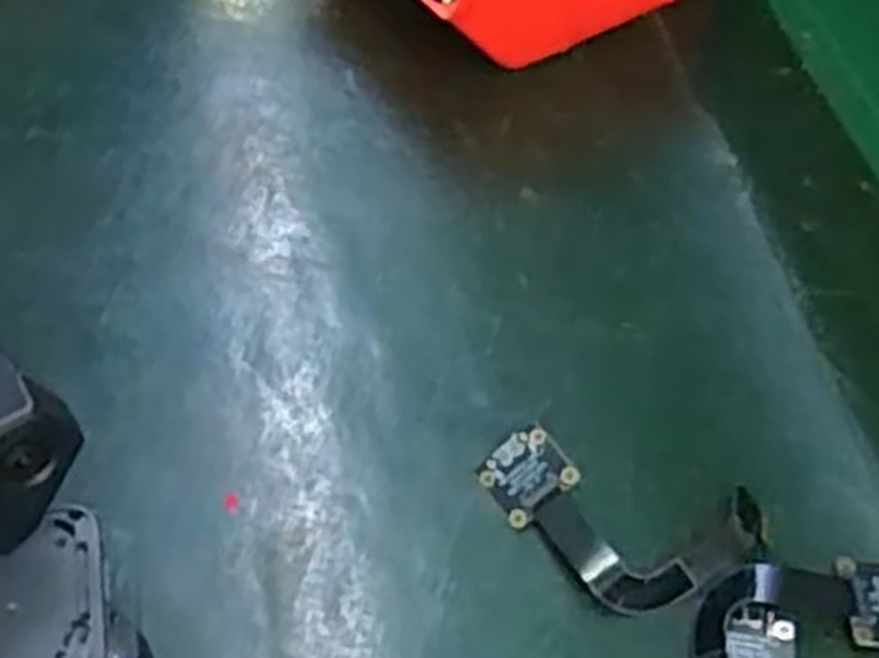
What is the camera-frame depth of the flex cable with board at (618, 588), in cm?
27.2
